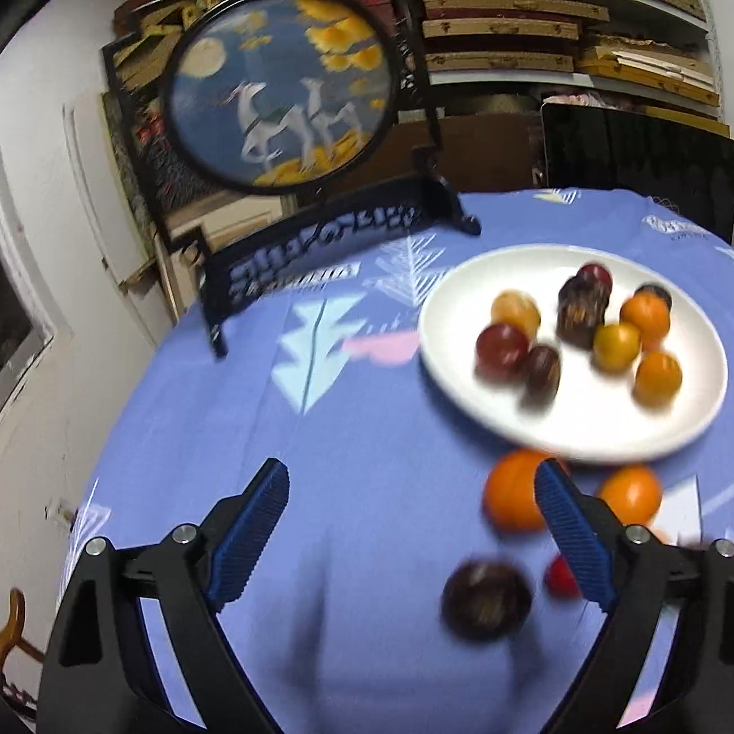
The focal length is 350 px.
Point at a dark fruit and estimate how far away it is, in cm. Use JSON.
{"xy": [501, 348], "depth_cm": 21.8}
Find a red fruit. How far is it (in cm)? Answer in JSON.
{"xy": [561, 584], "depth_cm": 12.9}
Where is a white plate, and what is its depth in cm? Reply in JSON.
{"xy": [592, 422], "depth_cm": 20.6}
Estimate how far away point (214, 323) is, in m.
0.347
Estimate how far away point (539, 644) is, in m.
0.122
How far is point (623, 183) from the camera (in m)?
0.925
